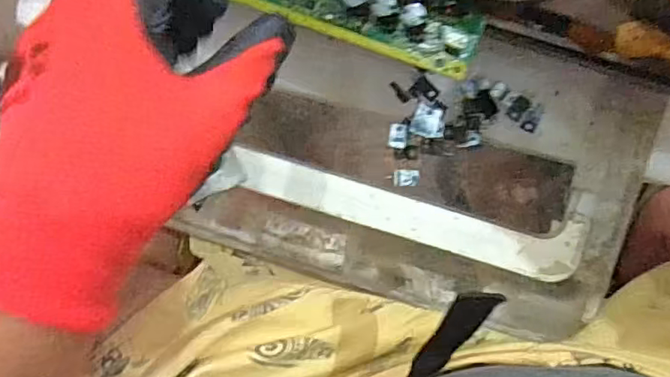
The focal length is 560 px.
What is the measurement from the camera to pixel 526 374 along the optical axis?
255mm

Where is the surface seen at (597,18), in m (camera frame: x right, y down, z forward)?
(0.129, -0.084, 0.255)

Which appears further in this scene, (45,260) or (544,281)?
(544,281)

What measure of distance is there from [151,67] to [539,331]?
280mm

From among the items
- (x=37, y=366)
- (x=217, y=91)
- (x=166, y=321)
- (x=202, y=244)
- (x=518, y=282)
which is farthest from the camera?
(x=202, y=244)

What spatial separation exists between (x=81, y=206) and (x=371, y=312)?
0.591 ft

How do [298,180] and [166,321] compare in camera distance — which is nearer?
[166,321]

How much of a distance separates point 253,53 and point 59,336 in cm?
13.2

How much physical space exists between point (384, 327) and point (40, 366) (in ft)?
0.585

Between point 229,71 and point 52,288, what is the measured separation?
105mm

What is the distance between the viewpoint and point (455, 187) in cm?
59.4

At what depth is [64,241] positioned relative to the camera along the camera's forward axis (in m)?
0.218

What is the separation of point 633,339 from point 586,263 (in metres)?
0.052

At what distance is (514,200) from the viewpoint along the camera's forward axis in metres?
0.585

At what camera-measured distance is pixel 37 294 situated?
0.213 m

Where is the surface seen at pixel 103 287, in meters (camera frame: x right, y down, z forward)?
(-0.085, 0.036, 0.226)

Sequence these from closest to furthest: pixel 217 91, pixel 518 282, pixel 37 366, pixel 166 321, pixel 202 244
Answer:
pixel 37 366 → pixel 217 91 → pixel 166 321 → pixel 518 282 → pixel 202 244

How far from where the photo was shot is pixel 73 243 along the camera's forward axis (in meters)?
0.219

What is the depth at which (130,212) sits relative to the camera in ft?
0.748

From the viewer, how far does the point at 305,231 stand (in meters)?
0.373

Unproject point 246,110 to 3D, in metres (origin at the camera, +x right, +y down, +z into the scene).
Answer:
(-0.037, -0.034, 0.247)

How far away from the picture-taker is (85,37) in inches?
8.79
